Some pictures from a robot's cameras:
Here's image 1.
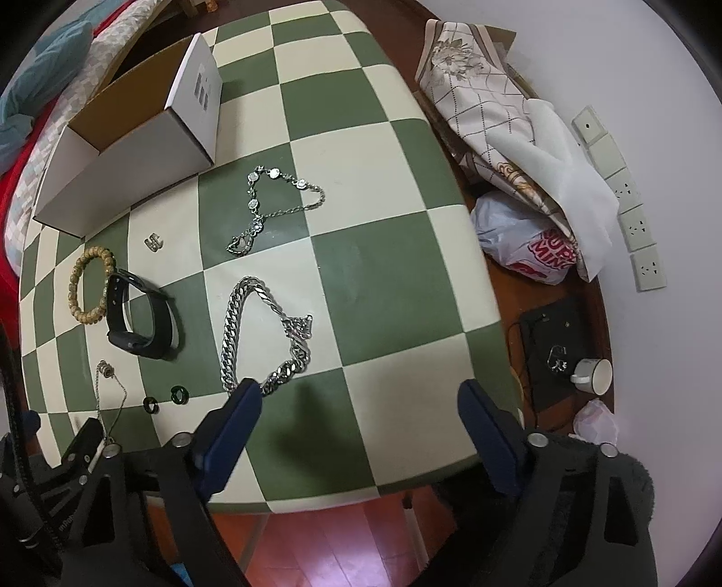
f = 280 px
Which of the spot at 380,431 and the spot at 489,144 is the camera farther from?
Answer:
spot at 489,144
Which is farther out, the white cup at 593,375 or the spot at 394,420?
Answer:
white cup at 593,375
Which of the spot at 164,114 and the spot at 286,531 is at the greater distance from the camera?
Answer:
spot at 286,531
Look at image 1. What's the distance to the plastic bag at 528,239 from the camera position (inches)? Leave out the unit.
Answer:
19.0
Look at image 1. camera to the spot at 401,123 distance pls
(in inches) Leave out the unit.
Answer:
7.0
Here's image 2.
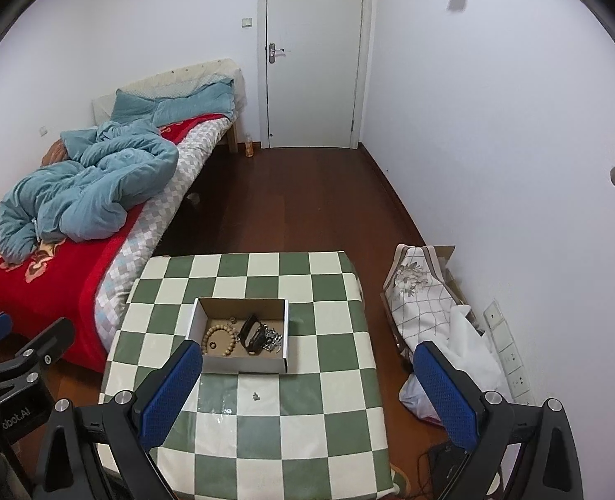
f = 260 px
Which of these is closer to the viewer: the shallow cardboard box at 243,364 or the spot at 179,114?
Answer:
shallow cardboard box at 243,364
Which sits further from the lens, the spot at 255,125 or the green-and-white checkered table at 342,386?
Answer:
spot at 255,125
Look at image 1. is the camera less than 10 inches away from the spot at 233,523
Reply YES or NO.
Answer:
NO
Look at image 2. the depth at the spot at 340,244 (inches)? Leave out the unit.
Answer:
54.5
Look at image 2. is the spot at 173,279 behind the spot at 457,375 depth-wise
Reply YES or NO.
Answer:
YES
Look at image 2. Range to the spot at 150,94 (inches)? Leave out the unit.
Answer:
66.7
